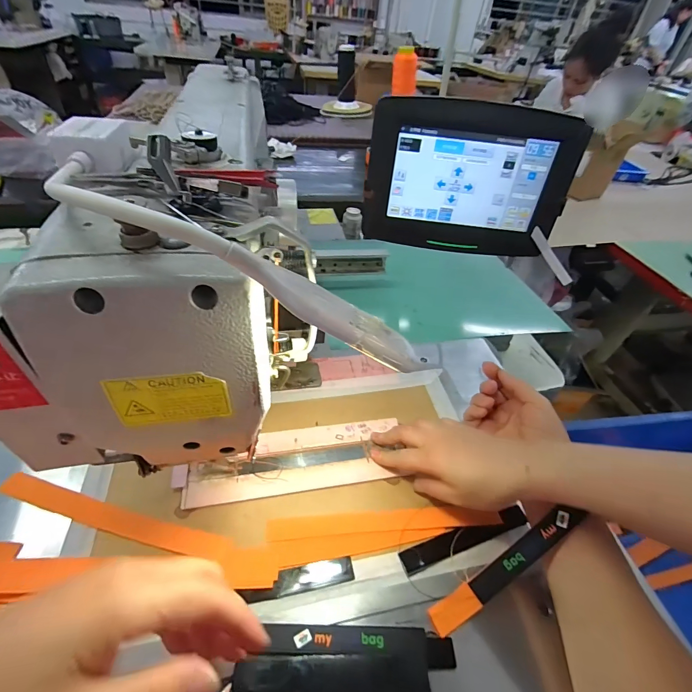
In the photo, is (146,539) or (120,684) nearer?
(120,684)

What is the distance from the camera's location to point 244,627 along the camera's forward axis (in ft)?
0.588

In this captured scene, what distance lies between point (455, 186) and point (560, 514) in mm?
321

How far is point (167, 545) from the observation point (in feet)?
0.996

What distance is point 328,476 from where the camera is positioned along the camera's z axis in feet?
1.196

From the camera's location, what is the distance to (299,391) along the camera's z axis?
1.434ft

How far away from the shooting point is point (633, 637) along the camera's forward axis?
24.5 cm

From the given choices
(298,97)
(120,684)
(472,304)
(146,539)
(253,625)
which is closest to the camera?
(120,684)

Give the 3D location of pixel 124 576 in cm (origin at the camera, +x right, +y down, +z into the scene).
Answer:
(-10.1, 10.5, 15.9)

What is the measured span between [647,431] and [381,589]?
2.591 ft

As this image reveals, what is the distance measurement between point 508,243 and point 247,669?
45.1 cm

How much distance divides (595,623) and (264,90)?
193.9 cm

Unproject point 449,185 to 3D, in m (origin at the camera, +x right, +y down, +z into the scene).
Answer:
(0.107, -0.167, 0.364)

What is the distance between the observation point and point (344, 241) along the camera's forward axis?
735mm

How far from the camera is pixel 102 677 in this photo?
0.143m

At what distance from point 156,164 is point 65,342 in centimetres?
10.3

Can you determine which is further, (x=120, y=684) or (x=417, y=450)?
(x=417, y=450)

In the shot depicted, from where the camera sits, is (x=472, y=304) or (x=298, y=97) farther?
(x=298, y=97)

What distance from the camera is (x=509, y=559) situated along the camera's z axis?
0.293 m

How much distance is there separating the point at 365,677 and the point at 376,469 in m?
0.163

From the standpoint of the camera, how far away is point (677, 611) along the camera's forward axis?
582 mm

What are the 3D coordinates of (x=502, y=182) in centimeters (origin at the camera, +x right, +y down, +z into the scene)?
(16.0, -16.7, 35.8)

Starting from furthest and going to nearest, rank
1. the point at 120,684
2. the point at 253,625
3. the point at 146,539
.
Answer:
1. the point at 146,539
2. the point at 253,625
3. the point at 120,684
